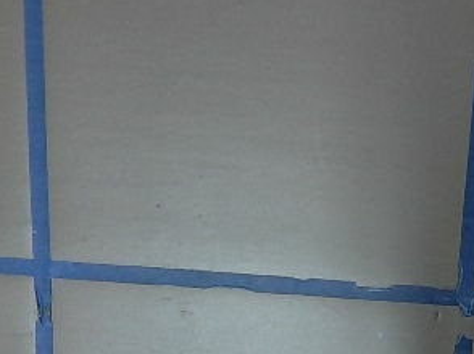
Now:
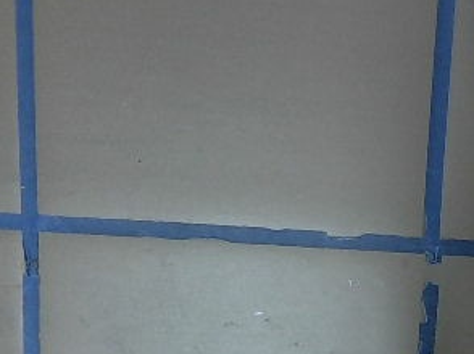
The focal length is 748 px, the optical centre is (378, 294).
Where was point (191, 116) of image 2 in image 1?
[213, 160]
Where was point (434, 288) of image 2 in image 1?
[468, 342]
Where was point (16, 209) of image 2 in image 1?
[28, 255]
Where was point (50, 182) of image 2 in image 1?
[64, 227]
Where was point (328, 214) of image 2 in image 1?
[357, 264]
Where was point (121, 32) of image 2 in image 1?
[139, 70]
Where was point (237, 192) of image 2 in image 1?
[262, 239]
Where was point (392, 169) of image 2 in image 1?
[426, 218]
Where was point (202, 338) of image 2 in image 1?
out of view
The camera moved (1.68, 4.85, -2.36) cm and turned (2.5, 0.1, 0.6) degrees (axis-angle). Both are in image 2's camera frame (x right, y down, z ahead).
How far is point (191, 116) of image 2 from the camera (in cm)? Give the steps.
Same point in image 1: (213, 160)
Lens distortion: small
Without the rotation = (213, 160) rotated by (-2.5, -0.1, -0.6) degrees = (212, 195)
Parallax in y = 195 − 116 = 79 px
Pixels from centre = 195 − 294 = -99 px
Depth = (focal length × move down − pixels from centre × move ahead) / parallax = (748 × 4.85 − (-99) × (-2.36)) / 79 = (3627.8 − 233.64) / 79 = 3394.16 / 79 = 43.0 cm
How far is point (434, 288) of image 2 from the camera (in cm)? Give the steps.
Same point in image 1: (468, 342)
Lens distortion: small
Without the rotation = (468, 342) rotated by (-2.5, -0.1, -0.6) degrees = (468, 374)
Parallax in y = 374 − 288 = 86 px
Pixels from centre = 374 − 294 = 80 px
Depth = (focal length × move down − pixels from centre × move ahead) / parallax = (748 × 4.85 − 80 × (-2.36)) / 86 = (3627.8 − (-188.8)) / 86 = 3816.6 / 86 = 44.4 cm
